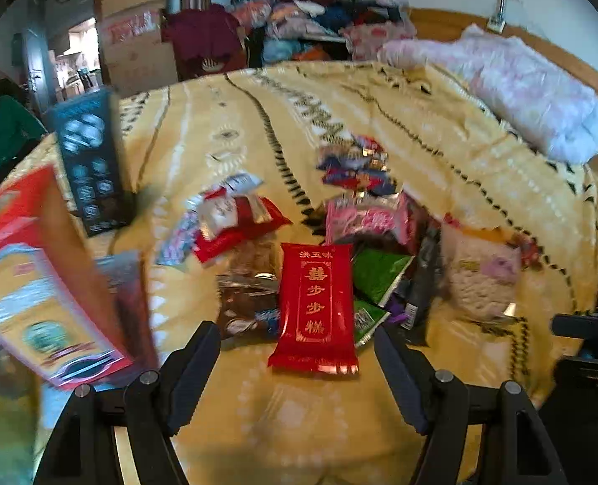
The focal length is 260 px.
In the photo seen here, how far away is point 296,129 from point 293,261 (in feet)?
1.232

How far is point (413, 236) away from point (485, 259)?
79mm

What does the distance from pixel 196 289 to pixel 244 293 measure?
5.5 centimetres

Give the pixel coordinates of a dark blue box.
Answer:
[88,160]

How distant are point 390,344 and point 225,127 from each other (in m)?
0.526

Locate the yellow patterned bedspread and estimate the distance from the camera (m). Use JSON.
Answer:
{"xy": [259, 419], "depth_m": 0.144}

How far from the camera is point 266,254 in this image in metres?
0.244

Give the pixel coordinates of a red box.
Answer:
[38,273]

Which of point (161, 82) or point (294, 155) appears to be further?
point (161, 82)

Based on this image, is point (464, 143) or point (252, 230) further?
point (464, 143)

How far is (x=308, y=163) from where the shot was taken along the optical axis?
1.310 feet

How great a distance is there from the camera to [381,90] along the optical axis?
0.705 meters

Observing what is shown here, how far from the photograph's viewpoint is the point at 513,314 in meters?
0.192

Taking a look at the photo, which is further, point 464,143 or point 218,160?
point 464,143

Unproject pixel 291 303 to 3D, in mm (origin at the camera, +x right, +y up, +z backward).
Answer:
(-6, -45, -188)

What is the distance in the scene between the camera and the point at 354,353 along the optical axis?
163 millimetres

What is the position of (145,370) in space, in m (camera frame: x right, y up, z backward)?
(-0.118, -0.095, -0.152)

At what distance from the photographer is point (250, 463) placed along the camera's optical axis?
0.382ft

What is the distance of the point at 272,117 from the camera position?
0.540 metres

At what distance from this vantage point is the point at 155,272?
230 millimetres
